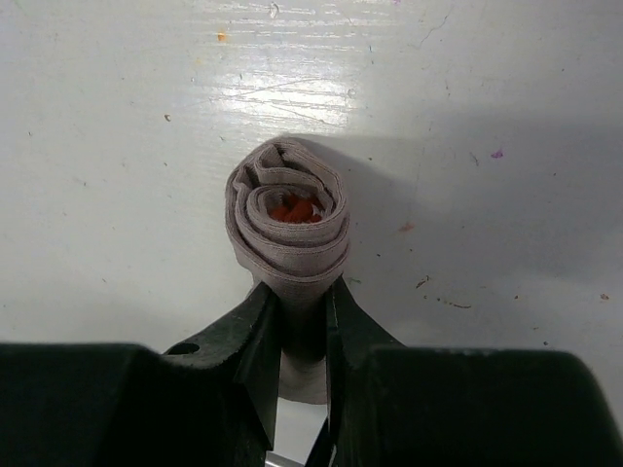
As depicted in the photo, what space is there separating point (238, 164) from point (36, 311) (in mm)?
275

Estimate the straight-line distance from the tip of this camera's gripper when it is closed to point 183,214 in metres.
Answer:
0.073

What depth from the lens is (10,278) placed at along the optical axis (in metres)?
0.290

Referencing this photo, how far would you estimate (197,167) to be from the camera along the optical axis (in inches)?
6.40

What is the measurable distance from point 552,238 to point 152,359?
0.133 meters

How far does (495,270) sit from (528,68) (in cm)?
7.2

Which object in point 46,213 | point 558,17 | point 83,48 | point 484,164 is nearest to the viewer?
point 558,17

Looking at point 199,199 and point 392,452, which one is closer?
point 392,452

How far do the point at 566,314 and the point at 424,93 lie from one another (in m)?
0.099

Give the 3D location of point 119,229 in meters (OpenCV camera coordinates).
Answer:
(-0.108, -0.001, 0.206)

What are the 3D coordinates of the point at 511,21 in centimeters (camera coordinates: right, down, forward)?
(5.0, -5.4, 9.8)

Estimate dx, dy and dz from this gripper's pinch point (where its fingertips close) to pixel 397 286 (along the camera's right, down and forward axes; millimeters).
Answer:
(39, 5, 14)

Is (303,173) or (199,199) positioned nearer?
(303,173)

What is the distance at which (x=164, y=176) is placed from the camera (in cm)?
17.2

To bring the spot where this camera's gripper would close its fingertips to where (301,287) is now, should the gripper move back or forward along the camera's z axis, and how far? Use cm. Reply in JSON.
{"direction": "back", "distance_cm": 3.0}

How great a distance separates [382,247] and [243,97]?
77 millimetres

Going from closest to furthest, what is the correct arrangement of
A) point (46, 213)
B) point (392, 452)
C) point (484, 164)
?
point (392, 452)
point (484, 164)
point (46, 213)

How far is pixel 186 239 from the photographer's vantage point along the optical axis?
0.632 ft

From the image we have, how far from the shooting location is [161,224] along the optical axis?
0.192 metres

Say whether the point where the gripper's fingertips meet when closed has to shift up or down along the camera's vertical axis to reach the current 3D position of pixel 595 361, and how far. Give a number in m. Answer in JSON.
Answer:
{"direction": "down", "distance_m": 0.033}

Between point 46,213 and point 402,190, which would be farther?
point 46,213

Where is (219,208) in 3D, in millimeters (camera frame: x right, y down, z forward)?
(-45, -10, 172)

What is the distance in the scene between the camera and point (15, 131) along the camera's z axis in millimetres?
189

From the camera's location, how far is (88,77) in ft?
0.506

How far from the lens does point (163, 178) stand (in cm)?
17.3

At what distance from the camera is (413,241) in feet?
0.484
